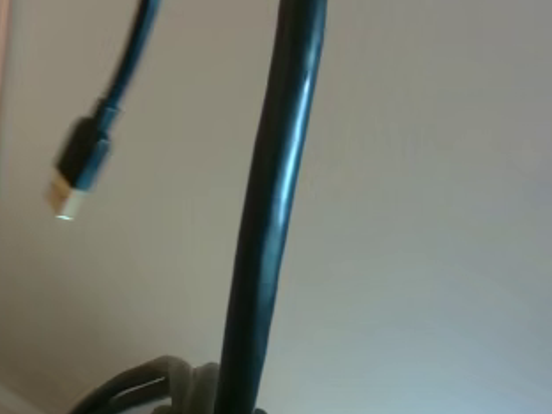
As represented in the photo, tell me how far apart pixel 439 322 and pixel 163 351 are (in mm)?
358

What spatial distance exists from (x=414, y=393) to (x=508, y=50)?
372mm

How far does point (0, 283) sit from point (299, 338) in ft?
1.44

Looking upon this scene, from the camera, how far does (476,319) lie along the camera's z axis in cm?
53.8

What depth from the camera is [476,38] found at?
404mm

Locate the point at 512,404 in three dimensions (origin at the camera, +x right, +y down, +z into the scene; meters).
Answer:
(0.232, 0.196, 0.585)

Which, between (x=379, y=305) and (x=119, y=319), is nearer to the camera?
(x=379, y=305)

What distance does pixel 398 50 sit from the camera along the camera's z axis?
16.68 inches

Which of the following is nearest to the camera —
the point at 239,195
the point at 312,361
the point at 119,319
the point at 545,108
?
the point at 545,108

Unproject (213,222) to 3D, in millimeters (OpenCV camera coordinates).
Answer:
(-64, 15, 575)

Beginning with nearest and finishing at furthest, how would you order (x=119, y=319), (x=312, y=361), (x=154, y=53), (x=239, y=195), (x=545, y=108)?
1. (x=545, y=108)
2. (x=154, y=53)
3. (x=239, y=195)
4. (x=312, y=361)
5. (x=119, y=319)

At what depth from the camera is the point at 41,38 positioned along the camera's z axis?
1.684ft

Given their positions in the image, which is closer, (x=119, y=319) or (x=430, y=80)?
(x=430, y=80)

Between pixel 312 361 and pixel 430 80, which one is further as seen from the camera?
pixel 312 361

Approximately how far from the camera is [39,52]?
52.3 centimetres

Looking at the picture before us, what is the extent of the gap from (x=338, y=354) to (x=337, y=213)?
0.611ft

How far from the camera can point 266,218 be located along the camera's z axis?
80mm

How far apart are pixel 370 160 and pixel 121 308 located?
0.40 m

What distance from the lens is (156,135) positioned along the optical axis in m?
0.54

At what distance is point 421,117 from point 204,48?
180 millimetres

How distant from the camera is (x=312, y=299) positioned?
0.59 metres

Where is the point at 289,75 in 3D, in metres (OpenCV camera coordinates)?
(0.002, -0.018, 0.079)

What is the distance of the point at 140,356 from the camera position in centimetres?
75.9
